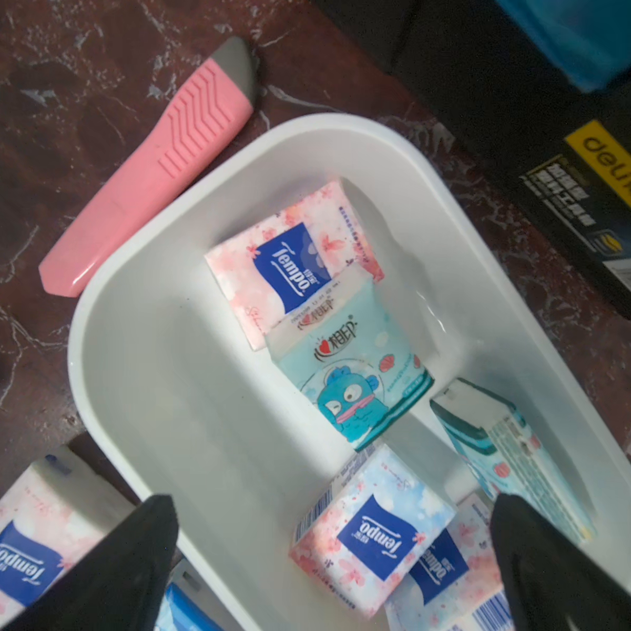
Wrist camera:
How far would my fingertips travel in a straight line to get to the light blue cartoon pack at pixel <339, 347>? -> 2.7 inches
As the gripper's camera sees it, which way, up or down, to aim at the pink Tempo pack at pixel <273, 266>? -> Up
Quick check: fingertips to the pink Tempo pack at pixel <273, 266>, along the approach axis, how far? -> 3.9 inches
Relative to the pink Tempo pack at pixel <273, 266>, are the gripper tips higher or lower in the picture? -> Lower
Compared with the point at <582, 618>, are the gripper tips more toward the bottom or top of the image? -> Top
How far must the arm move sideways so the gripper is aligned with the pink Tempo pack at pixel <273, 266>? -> 1.2 inches to the left
